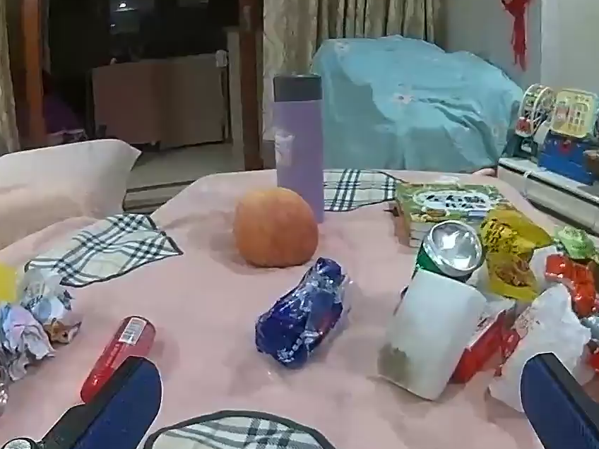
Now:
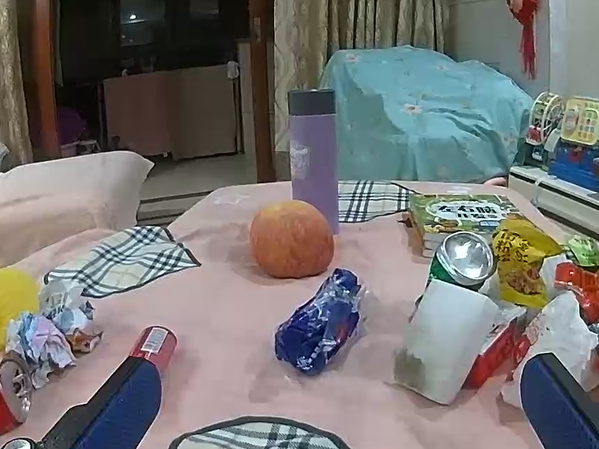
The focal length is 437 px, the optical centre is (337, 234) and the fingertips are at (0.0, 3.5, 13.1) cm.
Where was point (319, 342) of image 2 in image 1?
[301, 334]
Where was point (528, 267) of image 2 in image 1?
[518, 258]
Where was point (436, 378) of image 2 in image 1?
[422, 372]
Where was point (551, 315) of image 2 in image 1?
[541, 308]
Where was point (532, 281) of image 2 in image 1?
[521, 273]
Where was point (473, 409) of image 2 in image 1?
[460, 405]
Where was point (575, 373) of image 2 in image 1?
[571, 370]
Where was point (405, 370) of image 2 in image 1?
[389, 364]
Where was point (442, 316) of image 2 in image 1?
[428, 308]
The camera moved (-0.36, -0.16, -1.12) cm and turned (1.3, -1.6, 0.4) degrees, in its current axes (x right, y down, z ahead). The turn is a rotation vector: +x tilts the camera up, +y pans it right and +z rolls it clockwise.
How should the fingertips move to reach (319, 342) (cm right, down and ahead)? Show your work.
Match in image 1: (301, 334)
Lens distortion: small
With the camera's turn undone = (301, 334) rotated by (-1.3, 1.6, -0.4) degrees = (314, 344)
Parallax in x = 314 - 319 = -5 px, too small to triangulate
Estimated depth: about 31.3 cm
Right of the camera: about -1.3 cm
Down from the camera: about 8.0 cm
From the fingertips = (right, down, depth) - fingertips = (-1.3, 8.0, 31.3) - (0.0, 3.5, 13.1) = (-1.3, 4.5, 18.2) cm
Between the fingers? no
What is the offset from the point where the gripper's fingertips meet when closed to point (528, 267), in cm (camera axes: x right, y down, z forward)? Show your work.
Match in image 1: (518, 258)
Lens distortion: too large to triangulate
Estimated depth: about 32.8 cm
Right of the camera: about 15.4 cm
Down from the camera: about 2.7 cm
From the fingertips = (right, down, depth) - fingertips = (15.4, 2.7, 32.8) - (0.0, 3.5, 13.1) = (15.4, -0.8, 19.7) cm
Between the fingers? no
